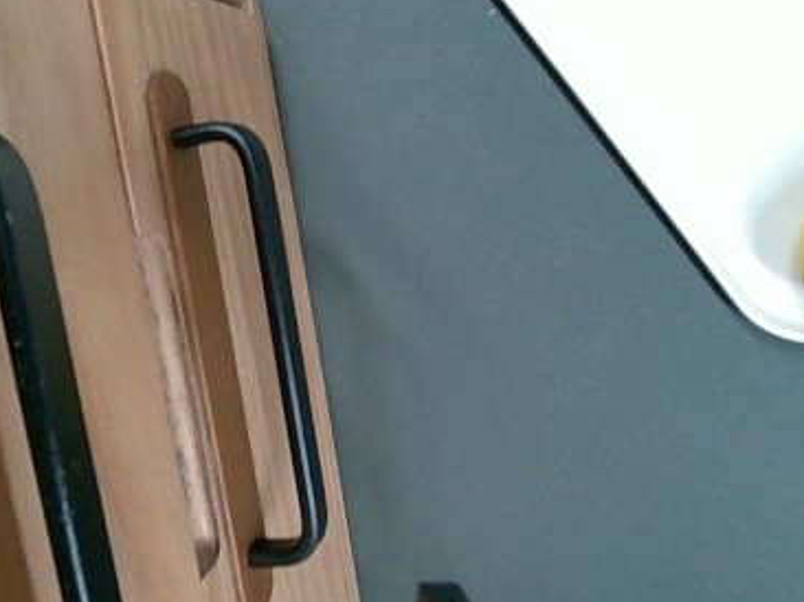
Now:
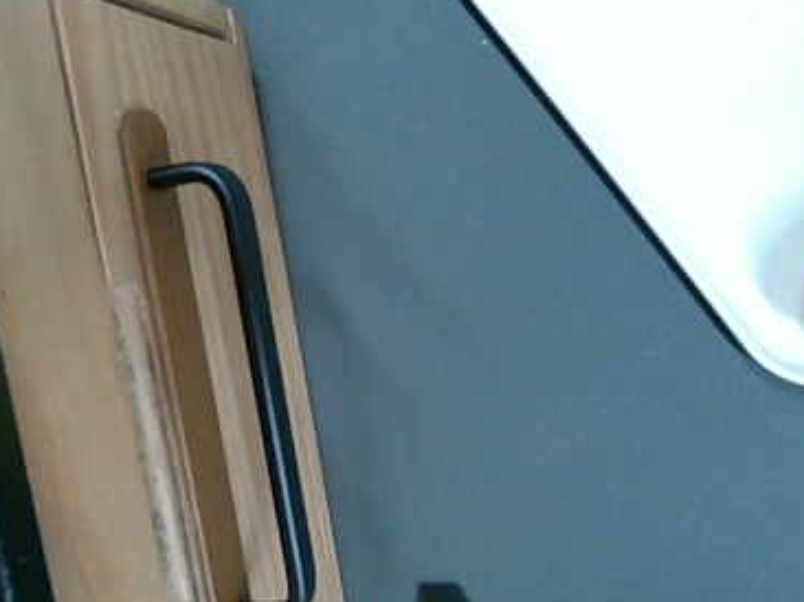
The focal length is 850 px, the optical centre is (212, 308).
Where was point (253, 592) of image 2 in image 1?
[268, 529]
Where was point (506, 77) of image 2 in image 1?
[512, 46]
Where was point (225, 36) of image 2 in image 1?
[242, 5]
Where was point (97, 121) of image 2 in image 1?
[126, 82]
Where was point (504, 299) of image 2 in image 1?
[507, 260]
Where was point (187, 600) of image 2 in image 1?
[207, 535]
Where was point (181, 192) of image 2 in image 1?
[202, 151]
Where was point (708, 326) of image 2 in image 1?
[701, 284]
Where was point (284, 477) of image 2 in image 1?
[299, 420]
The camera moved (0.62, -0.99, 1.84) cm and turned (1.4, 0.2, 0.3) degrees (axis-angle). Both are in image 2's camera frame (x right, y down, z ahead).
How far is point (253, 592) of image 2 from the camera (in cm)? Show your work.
Same point in image 1: (268, 529)
Lens distortion: small
With the camera's turn undone = (268, 529) rotated by (-1.4, -0.2, -0.3) degrees = (267, 551)
Disparity in y = 551 - 592 = -41 px
Pixels from centre = 551 - 308 = 243 px
Depth = (focal length * move down - pixels from centre * move ahead) / disparity = (850 * (-0.99) - 243 * 1.84) / (-41) = (-841.5 - 447.12) / (-41) = -1288.62 / (-41) = 31.4 cm
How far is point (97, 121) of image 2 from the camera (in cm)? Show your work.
Same point in image 1: (126, 82)
Lens distortion: small
With the camera's turn undone = (126, 82) rotated by (-1.4, -0.2, -0.3) degrees = (122, 104)
Disparity in x = 122 - 97 = 25 px
Pixels from centre = 122 - 212 = -90 px
Depth = (focal length * move right - pixels from centre * move ahead) / disparity = (850 * 0.62 - (-90) * 1.84) / 25 = (527 - (-165.6)) / 25 = 692.6 / 25 = 27.7 cm
